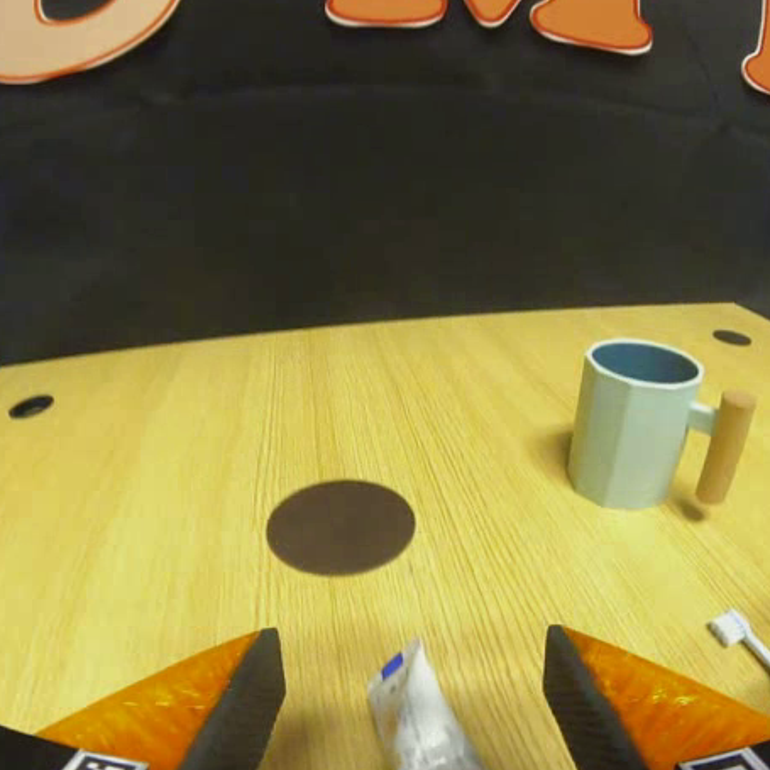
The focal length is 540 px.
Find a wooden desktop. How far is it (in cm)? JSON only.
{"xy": [141, 549], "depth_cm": 30.1}
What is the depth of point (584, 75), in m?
0.504
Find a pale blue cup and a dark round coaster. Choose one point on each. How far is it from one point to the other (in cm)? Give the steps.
Pale blue cup: at (632, 423), depth ~ 28.5 cm
Dark round coaster: at (341, 528), depth ~ 31.2 cm
Gap across the image ~ 17.9 cm
Depth gap = 31.2 - 28.5 = 2.7 cm
Distance = sqrt(gap across the image**2 + depth gap**2) = sqrt(17.9**2 + 2.7**2) = 18.1 cm
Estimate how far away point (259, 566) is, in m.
0.287
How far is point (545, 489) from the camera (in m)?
0.336
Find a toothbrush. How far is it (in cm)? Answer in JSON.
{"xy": [765, 662], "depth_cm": 19.5}
